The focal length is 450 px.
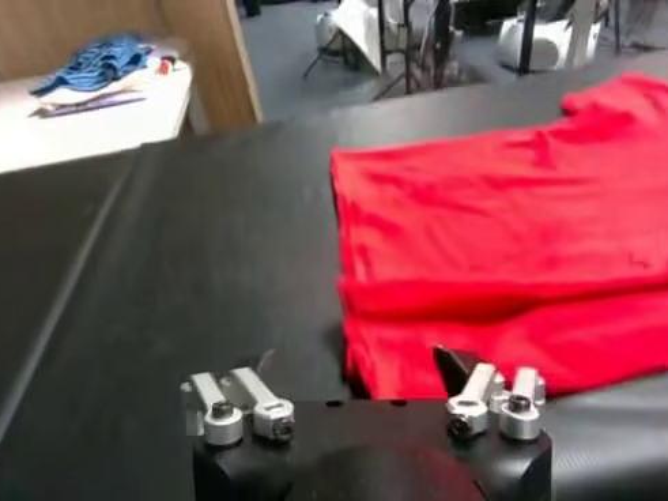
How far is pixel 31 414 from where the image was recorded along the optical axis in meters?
0.327

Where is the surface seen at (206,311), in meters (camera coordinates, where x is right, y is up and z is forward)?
(-0.110, -0.052, 0.385)

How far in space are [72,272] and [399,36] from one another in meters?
3.199

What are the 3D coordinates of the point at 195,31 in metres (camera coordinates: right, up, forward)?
(-0.349, 0.549, 1.125)

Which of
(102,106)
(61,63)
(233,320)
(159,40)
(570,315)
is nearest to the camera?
(570,315)

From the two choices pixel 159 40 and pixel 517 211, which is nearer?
pixel 517 211

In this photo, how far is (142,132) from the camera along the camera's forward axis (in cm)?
75.3

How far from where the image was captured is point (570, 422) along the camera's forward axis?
10.57 inches

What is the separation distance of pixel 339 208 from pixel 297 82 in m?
3.024

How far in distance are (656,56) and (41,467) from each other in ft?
3.011

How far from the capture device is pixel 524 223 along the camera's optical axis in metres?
0.406

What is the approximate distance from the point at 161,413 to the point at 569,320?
297mm

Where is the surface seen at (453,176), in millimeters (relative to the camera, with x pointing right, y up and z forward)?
(129, 80, 480)

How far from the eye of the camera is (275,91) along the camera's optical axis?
3147mm

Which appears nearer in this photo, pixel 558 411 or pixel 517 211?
pixel 558 411

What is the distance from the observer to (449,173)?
48.4 cm

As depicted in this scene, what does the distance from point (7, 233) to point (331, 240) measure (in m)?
0.397

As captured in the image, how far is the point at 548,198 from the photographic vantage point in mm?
433

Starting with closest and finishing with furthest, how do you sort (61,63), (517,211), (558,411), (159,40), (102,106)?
(558,411)
(517,211)
(102,106)
(159,40)
(61,63)

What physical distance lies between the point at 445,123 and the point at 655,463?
0.461 meters

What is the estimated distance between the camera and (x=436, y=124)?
0.606m

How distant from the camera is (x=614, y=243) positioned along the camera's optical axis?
372mm
